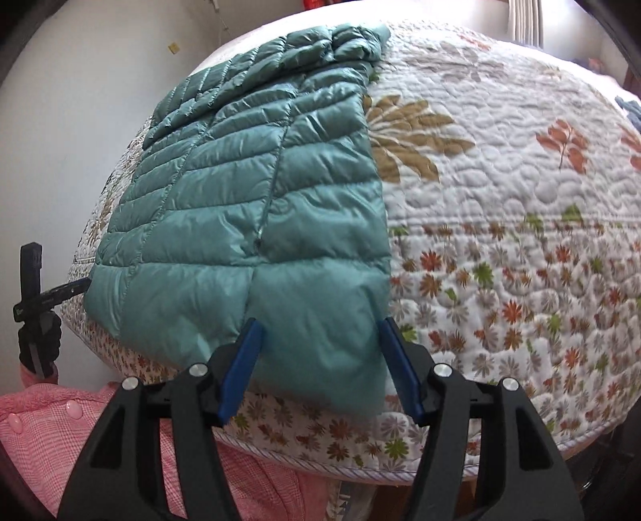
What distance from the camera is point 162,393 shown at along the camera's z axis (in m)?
0.06

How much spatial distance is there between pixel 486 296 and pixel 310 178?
0.449 feet

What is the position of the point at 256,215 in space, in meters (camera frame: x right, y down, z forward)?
(-0.047, -0.035, 0.171)

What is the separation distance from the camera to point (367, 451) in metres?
0.11

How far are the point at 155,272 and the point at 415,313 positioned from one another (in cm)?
20.2

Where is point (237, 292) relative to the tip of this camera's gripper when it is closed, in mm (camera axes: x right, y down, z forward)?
(-53, -18, 16)

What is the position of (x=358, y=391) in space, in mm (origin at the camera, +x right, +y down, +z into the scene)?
(18, 62, 107)

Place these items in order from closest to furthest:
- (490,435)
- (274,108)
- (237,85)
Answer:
1. (490,435)
2. (274,108)
3. (237,85)

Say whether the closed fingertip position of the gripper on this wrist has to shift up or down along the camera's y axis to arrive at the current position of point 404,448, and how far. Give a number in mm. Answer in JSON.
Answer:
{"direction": "down", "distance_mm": 66}

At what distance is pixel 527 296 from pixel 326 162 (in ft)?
0.52

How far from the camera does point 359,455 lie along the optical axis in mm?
109

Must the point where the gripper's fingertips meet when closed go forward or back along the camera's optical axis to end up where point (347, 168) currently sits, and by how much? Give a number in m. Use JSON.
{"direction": "forward", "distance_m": 0.025}

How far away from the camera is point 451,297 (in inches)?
4.93

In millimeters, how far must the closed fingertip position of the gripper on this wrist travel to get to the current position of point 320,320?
13

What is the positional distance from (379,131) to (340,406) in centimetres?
21.2

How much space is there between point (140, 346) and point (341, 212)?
7.69 inches

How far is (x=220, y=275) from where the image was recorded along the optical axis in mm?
155

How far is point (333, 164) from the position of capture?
0.525 feet

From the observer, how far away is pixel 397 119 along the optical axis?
0.20 m

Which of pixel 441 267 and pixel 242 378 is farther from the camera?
pixel 441 267

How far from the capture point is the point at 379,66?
0.25 m

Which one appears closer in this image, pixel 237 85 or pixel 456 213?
pixel 456 213

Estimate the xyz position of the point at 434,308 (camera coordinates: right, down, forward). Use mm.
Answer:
(63, 25, 127)

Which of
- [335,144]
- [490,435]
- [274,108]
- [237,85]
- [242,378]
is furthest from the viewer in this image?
[237,85]

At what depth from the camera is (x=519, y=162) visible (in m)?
0.14

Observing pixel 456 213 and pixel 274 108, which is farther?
pixel 274 108

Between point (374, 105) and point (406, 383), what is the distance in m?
0.25
